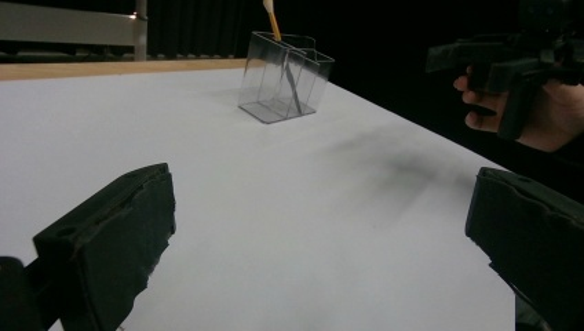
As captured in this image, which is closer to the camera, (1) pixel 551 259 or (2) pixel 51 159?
(1) pixel 551 259

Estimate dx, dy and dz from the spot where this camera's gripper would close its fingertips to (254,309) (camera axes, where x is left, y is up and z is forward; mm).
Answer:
(33, -79, 67)

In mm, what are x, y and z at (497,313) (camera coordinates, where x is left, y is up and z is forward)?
(-163, -117, 235)

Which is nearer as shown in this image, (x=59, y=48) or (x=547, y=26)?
(x=547, y=26)

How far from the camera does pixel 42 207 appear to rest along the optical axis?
197mm

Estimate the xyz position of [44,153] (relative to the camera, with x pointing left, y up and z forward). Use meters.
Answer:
(0.199, 0.010, 0.238)

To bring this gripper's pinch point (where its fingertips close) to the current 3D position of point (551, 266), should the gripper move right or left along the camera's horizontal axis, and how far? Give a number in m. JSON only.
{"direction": "right", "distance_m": 0.042}

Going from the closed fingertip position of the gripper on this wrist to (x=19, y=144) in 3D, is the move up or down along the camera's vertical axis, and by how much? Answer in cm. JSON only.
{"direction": "up", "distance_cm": 2.5}

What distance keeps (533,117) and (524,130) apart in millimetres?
16

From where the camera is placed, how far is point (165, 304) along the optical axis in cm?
16.8

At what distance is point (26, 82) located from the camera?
0.319m

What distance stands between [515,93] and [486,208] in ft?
1.073

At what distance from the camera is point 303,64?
1.269 feet

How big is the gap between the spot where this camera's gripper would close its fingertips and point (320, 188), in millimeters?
197

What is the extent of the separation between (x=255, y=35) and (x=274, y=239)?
0.257 m

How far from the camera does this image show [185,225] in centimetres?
21.9

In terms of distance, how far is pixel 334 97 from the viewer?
586 millimetres

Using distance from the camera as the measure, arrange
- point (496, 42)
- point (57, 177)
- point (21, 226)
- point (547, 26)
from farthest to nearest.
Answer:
point (496, 42) → point (547, 26) → point (57, 177) → point (21, 226)

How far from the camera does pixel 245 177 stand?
0.289m

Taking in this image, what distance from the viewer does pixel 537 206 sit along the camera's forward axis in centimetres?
6.2

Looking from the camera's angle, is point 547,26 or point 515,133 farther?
point 515,133

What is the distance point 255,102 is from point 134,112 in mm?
147

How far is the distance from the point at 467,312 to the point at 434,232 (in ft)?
0.291

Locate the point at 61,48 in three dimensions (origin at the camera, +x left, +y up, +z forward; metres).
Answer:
(1.361, 0.689, 1.747)

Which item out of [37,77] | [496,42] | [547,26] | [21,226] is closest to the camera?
[21,226]

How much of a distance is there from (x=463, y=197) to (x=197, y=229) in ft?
1.107

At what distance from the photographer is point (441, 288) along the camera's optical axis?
239 millimetres
